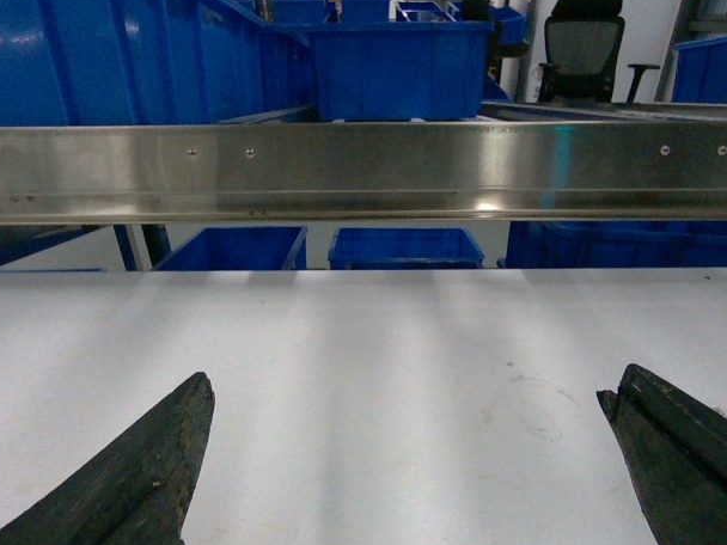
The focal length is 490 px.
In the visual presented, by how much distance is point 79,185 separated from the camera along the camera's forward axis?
1.613ft

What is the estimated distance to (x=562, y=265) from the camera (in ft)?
2.806

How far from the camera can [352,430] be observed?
1.190 feet

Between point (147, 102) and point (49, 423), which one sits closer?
point (49, 423)

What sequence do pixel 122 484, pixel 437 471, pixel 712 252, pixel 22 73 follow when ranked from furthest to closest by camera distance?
pixel 712 252, pixel 22 73, pixel 437 471, pixel 122 484

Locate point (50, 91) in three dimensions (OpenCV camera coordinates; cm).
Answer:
(-30.0, -17.5, 47.4)

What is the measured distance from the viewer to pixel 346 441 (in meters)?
0.354

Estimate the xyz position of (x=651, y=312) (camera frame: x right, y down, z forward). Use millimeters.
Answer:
(301, 42, 496)

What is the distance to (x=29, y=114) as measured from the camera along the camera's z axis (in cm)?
48.4

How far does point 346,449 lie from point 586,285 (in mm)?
354

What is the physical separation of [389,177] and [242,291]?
208 mm

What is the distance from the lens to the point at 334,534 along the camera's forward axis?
0.290m

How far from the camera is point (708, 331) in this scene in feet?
1.534

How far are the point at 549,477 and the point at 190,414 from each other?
0.305 m

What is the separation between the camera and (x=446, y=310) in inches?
19.95

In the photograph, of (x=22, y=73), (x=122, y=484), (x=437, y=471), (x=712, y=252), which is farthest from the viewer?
(x=712, y=252)

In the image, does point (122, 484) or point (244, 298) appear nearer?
point (122, 484)

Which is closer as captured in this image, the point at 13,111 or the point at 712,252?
the point at 13,111

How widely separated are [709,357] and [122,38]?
616mm

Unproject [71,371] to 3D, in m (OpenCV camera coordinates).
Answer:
(-0.260, 0.088, 0.434)

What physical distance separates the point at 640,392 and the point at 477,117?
3.170ft

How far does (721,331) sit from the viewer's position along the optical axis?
0.467 metres

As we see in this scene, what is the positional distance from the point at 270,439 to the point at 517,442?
7.13 inches
